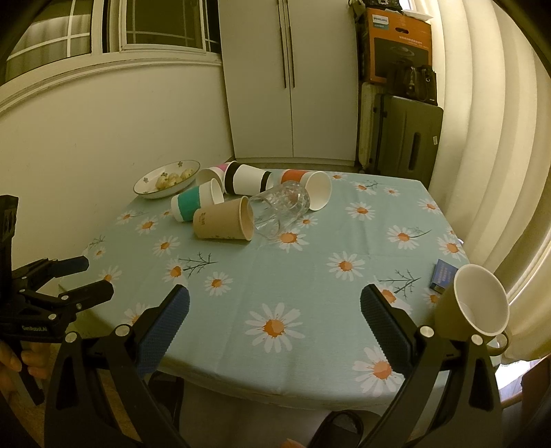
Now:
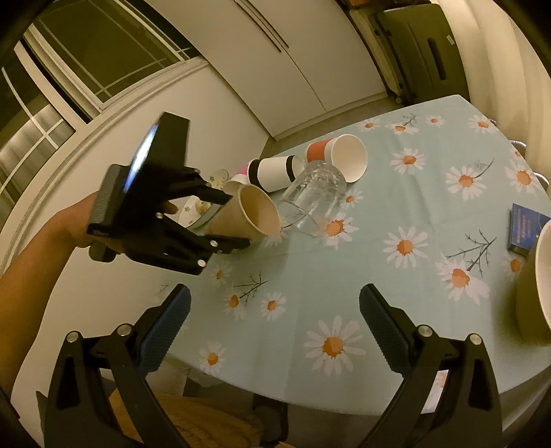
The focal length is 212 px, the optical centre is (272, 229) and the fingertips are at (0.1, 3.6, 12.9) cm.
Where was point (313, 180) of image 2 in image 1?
[290, 193]
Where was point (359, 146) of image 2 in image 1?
[327, 186]
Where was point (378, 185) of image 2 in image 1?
[331, 219]
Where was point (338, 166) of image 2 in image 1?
[308, 192]
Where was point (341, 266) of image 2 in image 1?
[289, 266]
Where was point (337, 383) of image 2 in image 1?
[276, 359]
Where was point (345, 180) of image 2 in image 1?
[309, 206]
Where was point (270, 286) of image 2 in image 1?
[218, 266]
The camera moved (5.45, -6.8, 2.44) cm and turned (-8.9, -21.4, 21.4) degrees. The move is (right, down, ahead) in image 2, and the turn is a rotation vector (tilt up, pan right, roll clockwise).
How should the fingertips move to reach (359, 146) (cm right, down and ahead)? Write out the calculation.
In image 1: (327, 186)
Lens distortion: too large to triangulate
Depth by eye ≈ 28.7 cm
Right of the camera ≈ 13.2 cm
Down from the camera ≈ -12.6 cm
From the fingertips = (right, down, depth) - fingertips = (13.2, -12.6, 28.7) - (0.1, 3.6, 12.9) = (13.1, -16.2, 15.8) cm
Between the fingers? no
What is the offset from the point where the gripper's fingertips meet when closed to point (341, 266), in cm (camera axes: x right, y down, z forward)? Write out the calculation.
In image 1: (289, 266)
Lens distortion: small
Without the rotation = (289, 266) rotated by (8.9, 21.4, -21.4) degrees = (381, 210)
Disparity in y = 210 - 266 = -56 px
Pixels from centre = 210 - 229 = -19 px
Depth = (focal length × move down - pixels from centre × move ahead) / disparity = (212 × (-6.8) - (-19) × 2.44) / (-56) = (-1441.6 - (-46.36)) / (-56) = -1395.24 / (-56) = 24.9 cm
Right of the camera ≈ 8.4 cm
Down from the camera ≈ 4.6 cm
From the fingertips = (right, down, depth) - fingertips = (8.4, 4.6, 24.9) - (0.1, 3.6, 12.9) = (8.3, 1.0, 12.0) cm
Between the fingers? no
